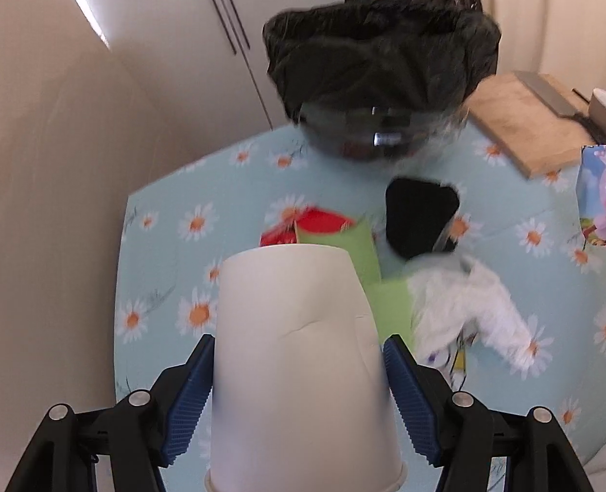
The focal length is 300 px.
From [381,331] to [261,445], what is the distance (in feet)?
0.464

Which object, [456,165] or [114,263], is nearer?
[456,165]

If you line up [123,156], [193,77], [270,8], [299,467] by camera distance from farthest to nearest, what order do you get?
1. [193,77]
2. [270,8]
3. [123,156]
4. [299,467]

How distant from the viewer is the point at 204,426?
0.249 metres

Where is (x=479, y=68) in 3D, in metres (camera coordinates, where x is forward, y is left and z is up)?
(0.224, -0.177, 0.182)

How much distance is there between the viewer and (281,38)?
300 millimetres

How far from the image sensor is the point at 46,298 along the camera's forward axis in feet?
0.853

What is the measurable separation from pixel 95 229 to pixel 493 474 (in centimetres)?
60.7

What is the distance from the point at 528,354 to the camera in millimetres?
184

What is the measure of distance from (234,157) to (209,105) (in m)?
1.004

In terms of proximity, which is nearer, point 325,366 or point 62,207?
point 325,366

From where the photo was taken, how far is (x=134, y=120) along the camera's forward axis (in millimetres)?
654

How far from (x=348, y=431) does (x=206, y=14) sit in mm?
1358

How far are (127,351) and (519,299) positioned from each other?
45.3 centimetres

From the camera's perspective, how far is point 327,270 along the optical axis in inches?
3.84

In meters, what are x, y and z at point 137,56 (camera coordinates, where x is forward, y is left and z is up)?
(0.934, 0.688, 0.814)

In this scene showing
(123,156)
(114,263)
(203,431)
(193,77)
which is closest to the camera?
(203,431)

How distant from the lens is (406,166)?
0.344 meters

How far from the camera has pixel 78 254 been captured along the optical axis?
0.347 m

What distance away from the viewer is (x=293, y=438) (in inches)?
2.81

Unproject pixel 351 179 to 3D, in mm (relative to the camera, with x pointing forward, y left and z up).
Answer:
(375, -61, 85)

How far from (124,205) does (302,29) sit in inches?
17.63

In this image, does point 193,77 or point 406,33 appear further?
point 193,77
